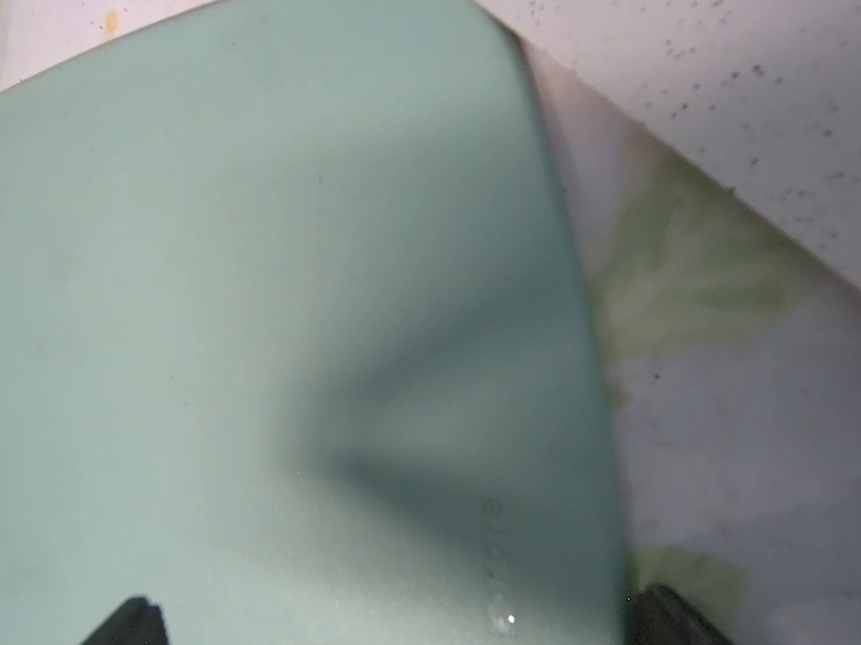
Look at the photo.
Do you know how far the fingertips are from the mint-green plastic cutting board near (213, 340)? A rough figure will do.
The mint-green plastic cutting board near (213, 340) is 3 inches away.
